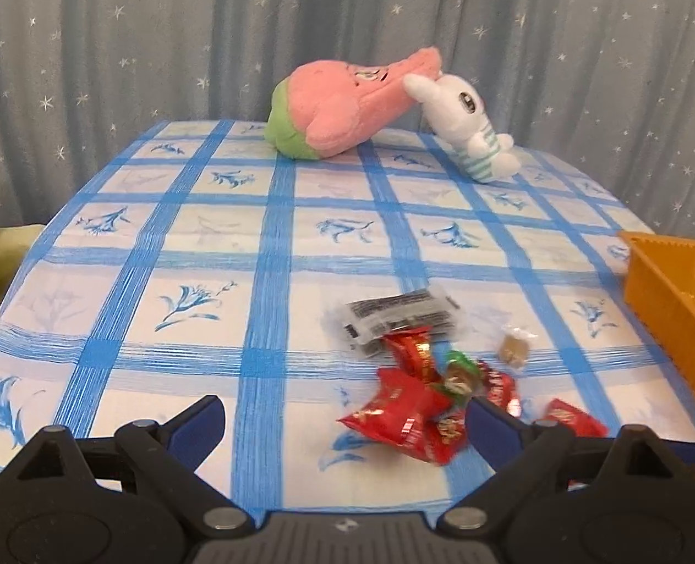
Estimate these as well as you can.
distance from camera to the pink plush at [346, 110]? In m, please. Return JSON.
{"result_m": 0.455}

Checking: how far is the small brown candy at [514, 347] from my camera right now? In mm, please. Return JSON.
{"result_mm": 275}

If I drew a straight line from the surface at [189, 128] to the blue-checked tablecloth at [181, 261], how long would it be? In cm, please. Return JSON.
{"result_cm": 39.4}

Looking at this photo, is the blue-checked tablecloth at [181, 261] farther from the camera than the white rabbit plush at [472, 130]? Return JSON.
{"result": false}

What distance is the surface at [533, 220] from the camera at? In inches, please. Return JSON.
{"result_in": 18.4}

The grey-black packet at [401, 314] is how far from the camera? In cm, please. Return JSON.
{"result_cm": 27.2}

